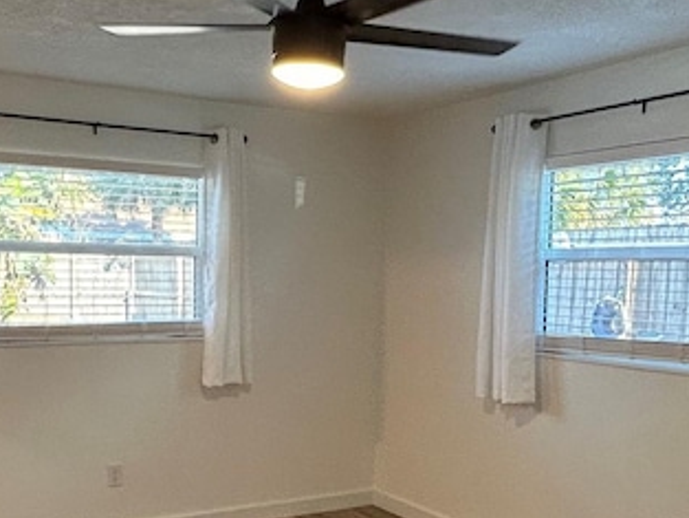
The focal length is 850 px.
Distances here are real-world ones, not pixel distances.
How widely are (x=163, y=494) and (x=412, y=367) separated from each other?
157 cm

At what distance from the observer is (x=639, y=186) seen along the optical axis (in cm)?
371

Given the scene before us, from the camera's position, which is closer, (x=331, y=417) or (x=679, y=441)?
(x=679, y=441)

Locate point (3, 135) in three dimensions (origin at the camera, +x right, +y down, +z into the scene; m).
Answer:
(-1.61, -0.57, 4.02)

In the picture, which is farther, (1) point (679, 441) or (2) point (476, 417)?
(2) point (476, 417)

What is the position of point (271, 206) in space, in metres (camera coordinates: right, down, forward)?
(-0.41, -0.28, 4.79)

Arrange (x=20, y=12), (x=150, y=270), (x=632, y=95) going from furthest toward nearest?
(x=150, y=270), (x=632, y=95), (x=20, y=12)

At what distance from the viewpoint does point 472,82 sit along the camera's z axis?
414 centimetres

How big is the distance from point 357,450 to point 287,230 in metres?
1.41

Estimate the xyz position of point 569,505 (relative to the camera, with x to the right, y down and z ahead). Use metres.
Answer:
(1.04, 1.15, 3.91)

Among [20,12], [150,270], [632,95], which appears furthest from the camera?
[150,270]

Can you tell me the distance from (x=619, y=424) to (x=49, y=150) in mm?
2923

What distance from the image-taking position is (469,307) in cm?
453

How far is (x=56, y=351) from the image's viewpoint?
13.6 ft

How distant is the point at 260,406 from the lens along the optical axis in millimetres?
4755

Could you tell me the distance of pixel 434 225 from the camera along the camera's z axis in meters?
4.78

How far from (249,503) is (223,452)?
1.15 ft

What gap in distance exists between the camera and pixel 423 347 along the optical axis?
483cm

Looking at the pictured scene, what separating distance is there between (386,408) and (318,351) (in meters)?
0.57

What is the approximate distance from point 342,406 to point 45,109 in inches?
91.7

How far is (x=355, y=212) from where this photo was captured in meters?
5.08

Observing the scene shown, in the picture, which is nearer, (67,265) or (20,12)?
(20,12)

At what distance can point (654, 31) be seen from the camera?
131 inches
